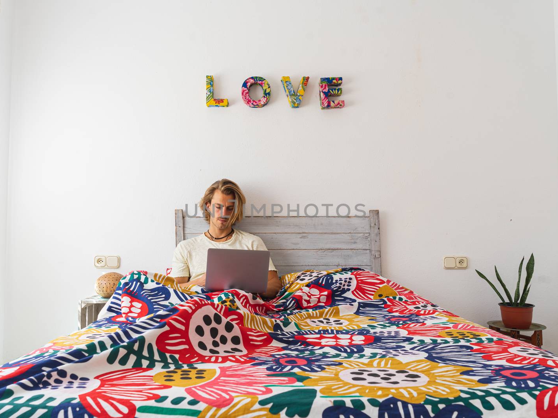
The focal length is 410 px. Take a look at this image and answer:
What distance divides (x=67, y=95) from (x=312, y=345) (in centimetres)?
234

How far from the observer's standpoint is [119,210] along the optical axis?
2662mm

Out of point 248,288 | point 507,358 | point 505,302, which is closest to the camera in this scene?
point 507,358

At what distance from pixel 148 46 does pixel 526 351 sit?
104 inches

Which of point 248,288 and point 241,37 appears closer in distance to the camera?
point 248,288

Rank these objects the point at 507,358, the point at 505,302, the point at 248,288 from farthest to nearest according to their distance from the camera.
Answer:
1. the point at 505,302
2. the point at 248,288
3. the point at 507,358

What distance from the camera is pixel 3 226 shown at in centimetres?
263

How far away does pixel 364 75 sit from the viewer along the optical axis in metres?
2.71

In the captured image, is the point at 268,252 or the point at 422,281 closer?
the point at 268,252

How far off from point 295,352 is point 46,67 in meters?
2.54

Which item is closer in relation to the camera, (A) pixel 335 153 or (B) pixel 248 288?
(B) pixel 248 288

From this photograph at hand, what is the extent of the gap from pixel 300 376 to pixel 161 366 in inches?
14.7

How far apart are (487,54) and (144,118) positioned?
228 centimetres

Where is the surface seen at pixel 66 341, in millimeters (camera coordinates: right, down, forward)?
(-698, 435, 1349)

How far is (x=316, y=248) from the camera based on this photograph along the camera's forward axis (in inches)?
103

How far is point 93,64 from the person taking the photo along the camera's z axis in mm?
2712

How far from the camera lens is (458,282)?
2.66 meters

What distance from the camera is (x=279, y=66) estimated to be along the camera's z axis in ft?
8.87

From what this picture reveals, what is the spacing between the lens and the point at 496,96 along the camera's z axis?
272 cm

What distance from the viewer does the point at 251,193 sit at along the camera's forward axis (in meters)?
2.66

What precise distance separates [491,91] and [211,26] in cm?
188

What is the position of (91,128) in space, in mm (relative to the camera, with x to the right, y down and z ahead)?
(-1229, -525, 2692)

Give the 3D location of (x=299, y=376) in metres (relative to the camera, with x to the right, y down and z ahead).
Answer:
(0.05, 0.42, 1.03)
